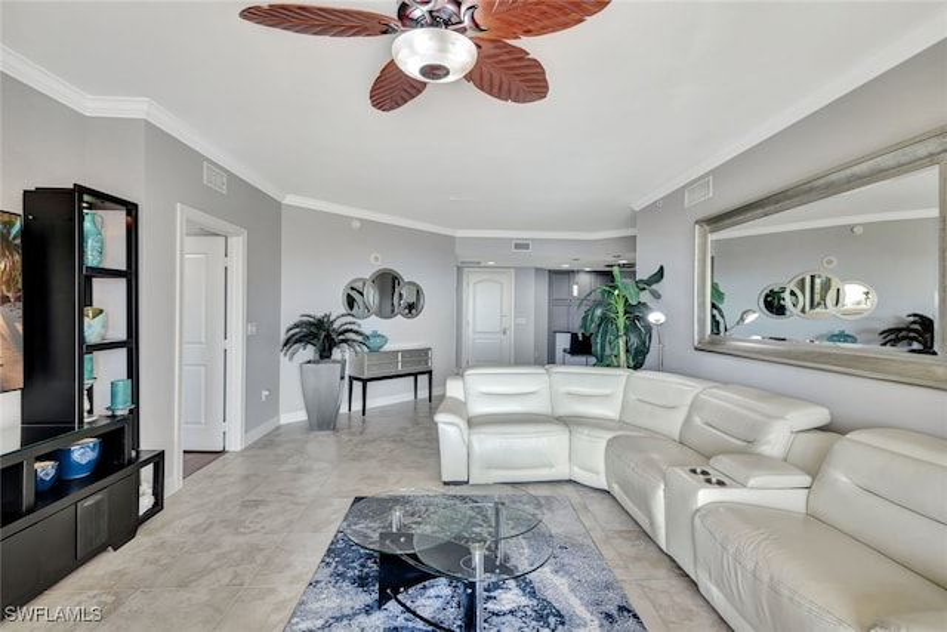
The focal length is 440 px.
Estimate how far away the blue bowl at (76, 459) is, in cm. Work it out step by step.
Edges: (56, 456), (100, 456)
True size ≈ 22.4 cm
Apparent size = 100 - 56 = 44 px
Distance = focal length · true size / apparent size = 440 · 22.4 / 44 = 224.0 cm
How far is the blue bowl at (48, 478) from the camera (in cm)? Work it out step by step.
Edges: (45, 460), (45, 492)
True size ≈ 15.4 cm
Apparent size = 492 - 460 = 32 px
Distance = focal length · true size / apparent size = 440 · 15.4 / 32 = 211.8 cm
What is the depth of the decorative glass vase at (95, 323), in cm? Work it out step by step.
Edges: (94, 306), (94, 343)
True size ≈ 21.2 cm
Apparent size = 343 - 306 = 37 px
Distance = focal length · true size / apparent size = 440 · 21.2 / 37 = 252.1 cm
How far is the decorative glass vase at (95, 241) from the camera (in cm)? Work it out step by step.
Edges: (93, 210), (94, 267)
True size ≈ 31.6 cm
Apparent size = √((94 - 93)² + (267 - 210)²) = 57 px
Distance = focal length · true size / apparent size = 440 · 31.6 / 57 = 243.9 cm
